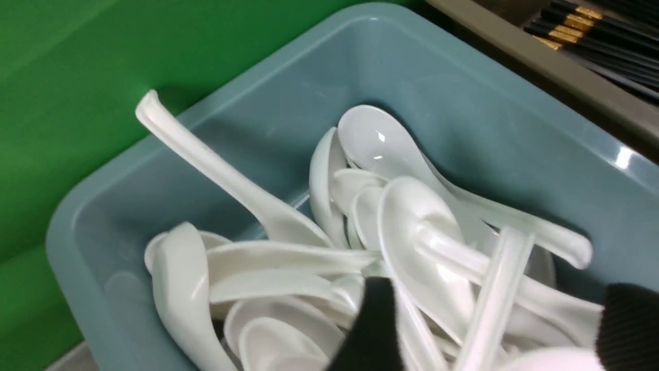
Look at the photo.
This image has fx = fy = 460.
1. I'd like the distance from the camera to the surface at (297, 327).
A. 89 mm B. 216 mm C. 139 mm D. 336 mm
B. 216 mm
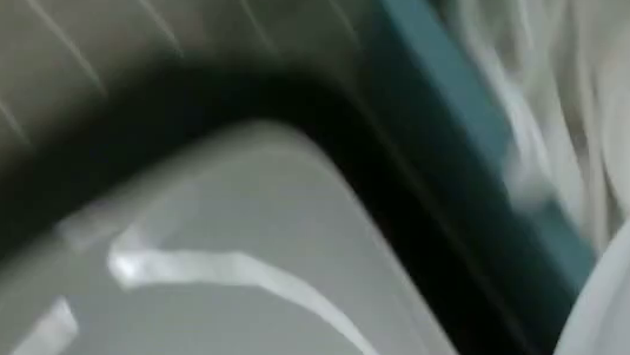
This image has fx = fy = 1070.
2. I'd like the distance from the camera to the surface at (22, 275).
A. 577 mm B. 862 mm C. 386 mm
C. 386 mm
